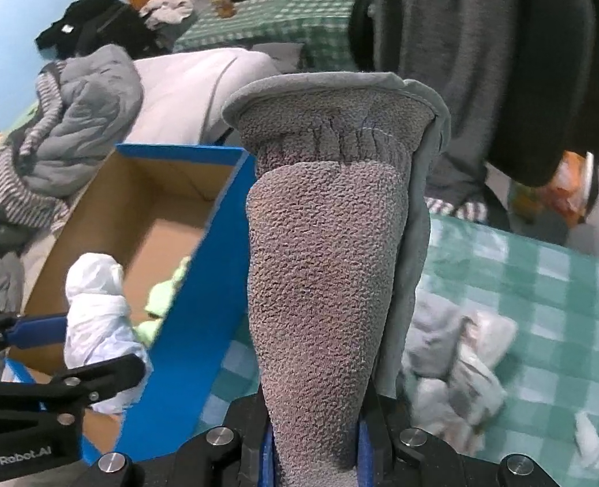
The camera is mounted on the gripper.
<question>which of the surface at (299, 315) and the surface at (440, 356) does the camera see from farther away</question>
<answer>The surface at (440, 356).</answer>
<question>From this vantage point, how far off is the surface at (321, 81)?</question>
<answer>0.092 m.</answer>
<question>i need the depth for the surface at (224, 11)</question>
<answer>1.658 m.</answer>
